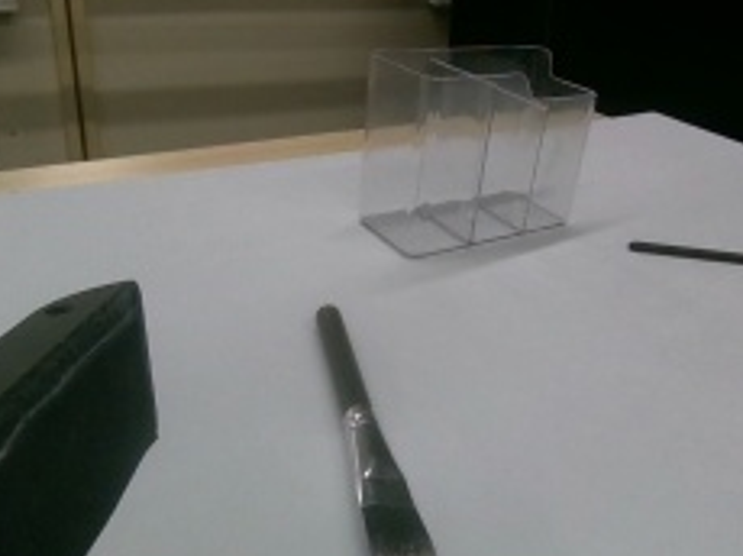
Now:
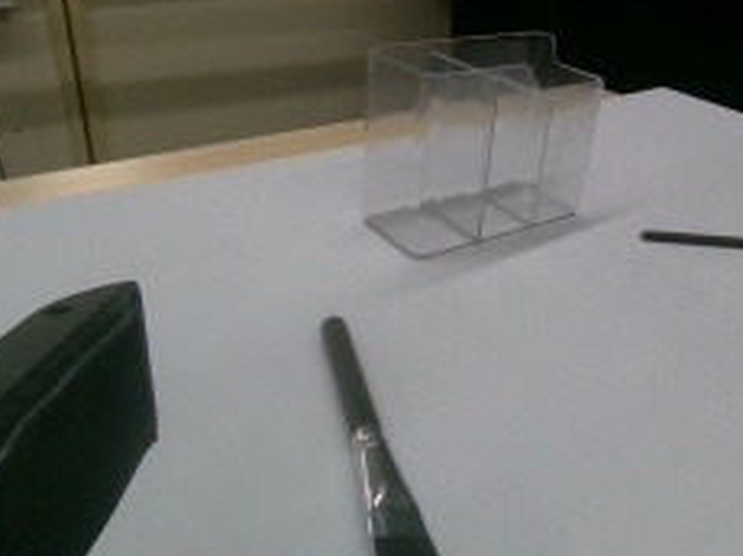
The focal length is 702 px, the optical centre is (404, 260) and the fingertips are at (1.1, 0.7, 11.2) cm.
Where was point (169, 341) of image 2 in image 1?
[165, 324]
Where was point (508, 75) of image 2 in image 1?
[505, 85]
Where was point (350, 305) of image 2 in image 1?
[344, 297]
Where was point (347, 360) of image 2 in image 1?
[340, 347]
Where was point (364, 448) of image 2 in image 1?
[355, 427]
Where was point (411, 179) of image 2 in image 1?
[407, 184]
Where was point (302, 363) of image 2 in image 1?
[296, 349]
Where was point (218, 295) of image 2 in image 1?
[214, 284]
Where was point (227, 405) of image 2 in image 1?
[222, 385]
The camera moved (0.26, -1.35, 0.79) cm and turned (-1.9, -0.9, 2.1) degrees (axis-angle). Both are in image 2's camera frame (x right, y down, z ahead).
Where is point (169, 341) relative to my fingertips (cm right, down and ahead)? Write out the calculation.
Same point in image 1: (165, 324)
Lens distortion: small
Without the rotation = (165, 324) rotated by (1.9, 0.9, -2.1) degrees = (180, 309)
Parallax in y = 309 − 341 = -32 px
Pixels from centre = 309 − 260 = 49 px
Depth = (focal length × move down − pixels from centre × move ahead) ÷ parallax = (702 × (-1.35) − 49 × 0.79) ÷ (-32) = (-947.7 − 38.71) ÷ (-32) = -986.41 ÷ (-32) = 30.8 cm
Right of the camera = (x − centre x) × depth ÷ focal length = (169 − 404) × 30.8 ÷ 702 = -10.3 cm
Down from the camera = (y − centre y) × depth ÷ focal length = (341 − 260) × 30.8 ÷ 702 = 3.6 cm
From the fingertips = (right, down, depth) − fingertips = (-10.3, 3.6, 30.8) − (1.1, 0.7, 11.2) = (-11.4, 2.9, 19.6) cm
Would closing now pinch that exact spot? no
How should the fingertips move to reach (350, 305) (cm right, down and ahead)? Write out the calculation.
Same point in image 1: (344, 297)
Lens distortion: small
Without the rotation = (344, 297) rotated by (1.9, 0.9, -2.1) degrees = (356, 276)
Parallax in y = 276 − 305 = -29 px
Pixels from centre = 276 − 260 = 16 px
Depth = (focal length × move down − pixels from centre × move ahead) ÷ parallax = (702 × (-1.35) − 16 × 0.79) ÷ (-29) = (-947.7 − 12.64) ÷ (-29) = -960.34 ÷ (-29) = 33.1 cm
Right of the camera = (x − centre x) × depth ÷ focal length = (350 − 404) × 33.1 ÷ 702 = -2.5 cm
Down from the camera = (y − centre y) × depth ÷ focal length = (305 − 260) × 33.1 ÷ 702 = 2.1 cm
From the fingertips = (right, down, depth) − fingertips = (-2.5, 2.1, 33.1) − (1.1, 0.7, 11.2) = (-3.6, 1.4, 21.9) cm
Would closing now pinch that exact spot? no
